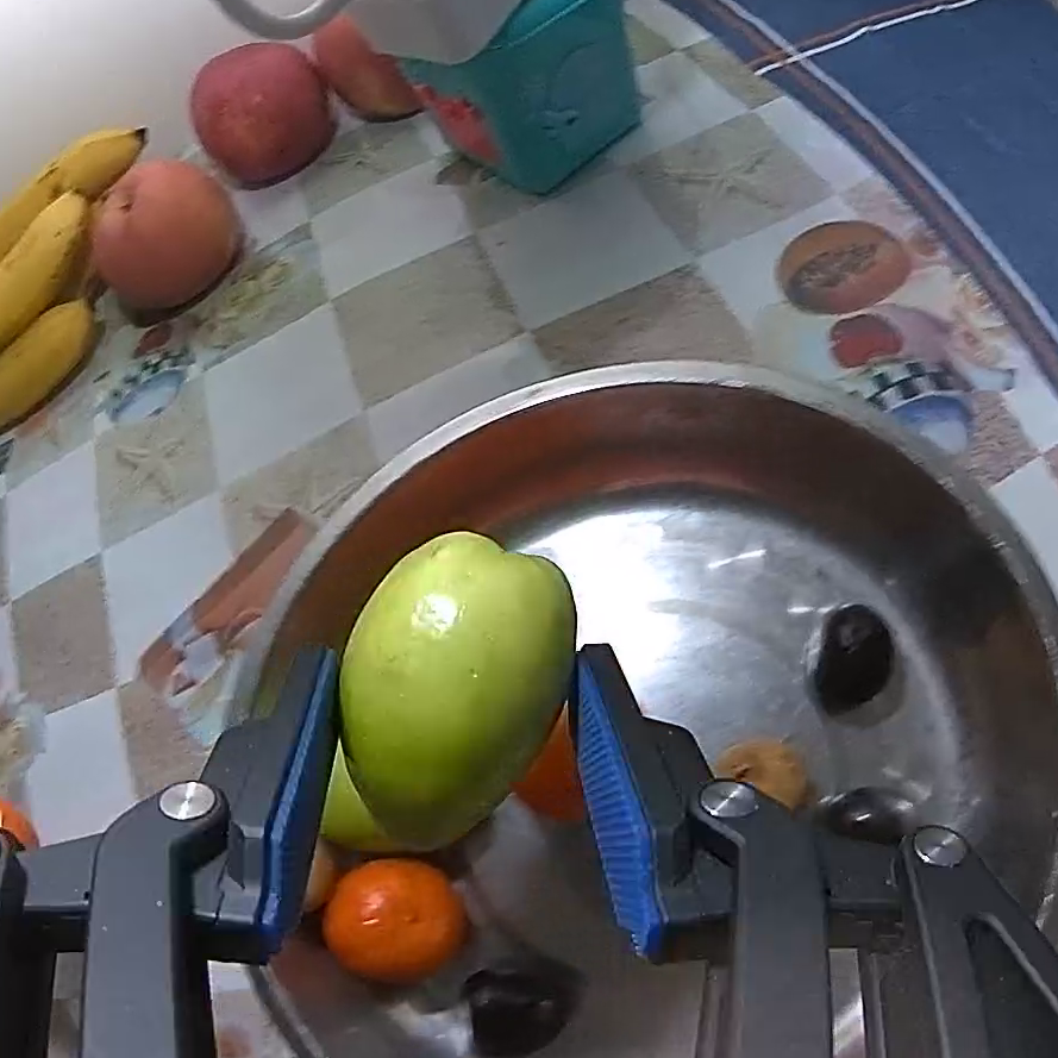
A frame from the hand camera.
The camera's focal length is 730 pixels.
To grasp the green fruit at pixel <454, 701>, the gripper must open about 4 cm.
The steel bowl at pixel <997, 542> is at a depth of 15 cm.
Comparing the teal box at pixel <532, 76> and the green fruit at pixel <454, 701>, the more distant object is the teal box.
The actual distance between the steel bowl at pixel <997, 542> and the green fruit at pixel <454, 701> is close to 15 cm.
